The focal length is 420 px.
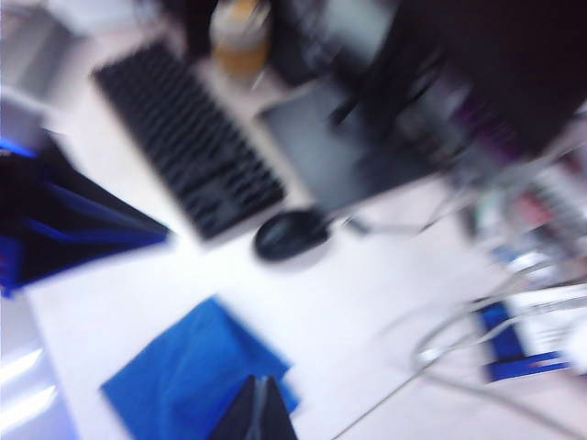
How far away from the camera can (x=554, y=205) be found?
0.581 meters

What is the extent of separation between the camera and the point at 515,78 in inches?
12.93

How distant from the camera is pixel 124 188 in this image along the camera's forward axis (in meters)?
0.592

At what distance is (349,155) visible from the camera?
25.61 inches

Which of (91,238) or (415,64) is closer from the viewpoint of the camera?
(91,238)

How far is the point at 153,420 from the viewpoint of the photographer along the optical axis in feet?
1.396

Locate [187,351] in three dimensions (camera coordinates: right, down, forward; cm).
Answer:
(-11.4, 13.6, 42.8)

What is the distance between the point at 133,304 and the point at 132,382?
0.312 feet

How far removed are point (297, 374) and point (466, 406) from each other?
0.197m

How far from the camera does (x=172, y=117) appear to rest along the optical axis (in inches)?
24.40

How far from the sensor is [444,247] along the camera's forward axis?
0.592m

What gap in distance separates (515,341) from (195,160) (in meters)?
0.471

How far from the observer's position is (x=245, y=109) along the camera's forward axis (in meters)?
0.694

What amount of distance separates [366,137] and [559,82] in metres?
0.382

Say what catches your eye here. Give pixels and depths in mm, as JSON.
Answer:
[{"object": "keyboard", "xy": [187, 138], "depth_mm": 602}, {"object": "blue rag", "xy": [187, 376], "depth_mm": 404}, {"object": "black mouse", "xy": [291, 235], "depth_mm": 540}]

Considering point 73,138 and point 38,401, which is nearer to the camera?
point 38,401

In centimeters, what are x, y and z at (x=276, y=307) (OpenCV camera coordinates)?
(-2.8, 11.1, 52.1)

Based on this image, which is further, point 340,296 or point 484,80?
point 340,296
